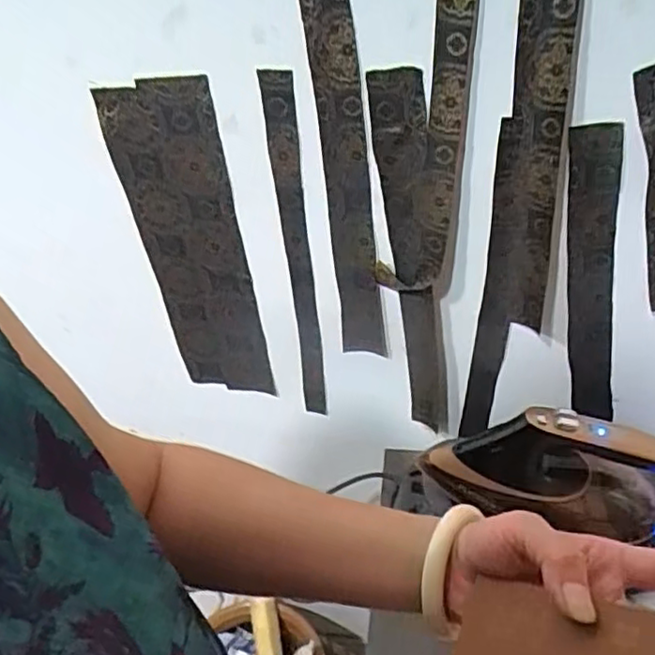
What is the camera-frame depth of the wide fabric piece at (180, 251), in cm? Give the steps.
Edge pixels: (148, 79), (214, 384)
Physical span parallel to the image plane ≈ 35.4 cm
Span in pixels = √((214 − 148)² + (384 − 79)²) = 312 px
Focal length ≈ 650 px
Depth = focal length × physical span / span in pixels = 650 × 35.4 / 312 = 73.8 cm
